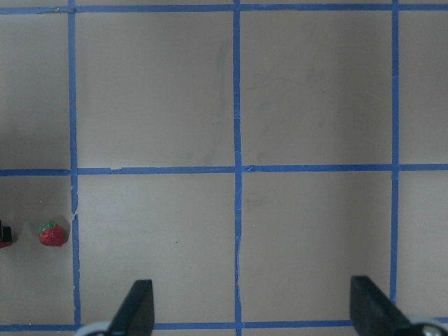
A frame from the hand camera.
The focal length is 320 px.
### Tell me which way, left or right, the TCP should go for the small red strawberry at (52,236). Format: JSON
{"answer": "left"}

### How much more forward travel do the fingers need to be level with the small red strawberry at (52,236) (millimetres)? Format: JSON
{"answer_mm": 294}

